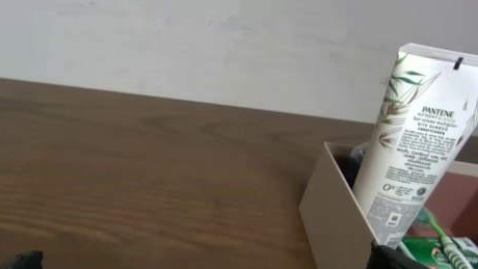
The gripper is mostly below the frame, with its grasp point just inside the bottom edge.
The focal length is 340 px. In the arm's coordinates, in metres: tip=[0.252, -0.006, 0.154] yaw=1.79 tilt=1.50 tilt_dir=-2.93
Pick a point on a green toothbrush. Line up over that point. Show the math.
Green toothbrush: at (460, 264)
Where the gripper would land: below the picture
Offset right in the picture ~ 0.260 m
Offset up in the picture ~ 0.142 m
Picture right, in the arm's axes = (cos(yaw), sin(yaw)) = (cos(1.79), sin(1.79)) = (-0.217, 0.976)
Picture up, in the arm's axes = (-sin(yaw), cos(yaw)) = (-0.976, -0.217)
Move = offset right * picture right + offset up * picture up = 0.260 * (-0.217, 0.976) + 0.142 * (-0.976, -0.217) = (-0.195, 0.223) m
New position = tip + move = (0.252, -0.006) + (-0.195, 0.223) = (0.057, 0.217) m
Length of the move = sqrt((-0.195)**2 + 0.223**2) = 0.296 m
Already lined up (within 0.02 m)? 0.296 >= 0.02, so no
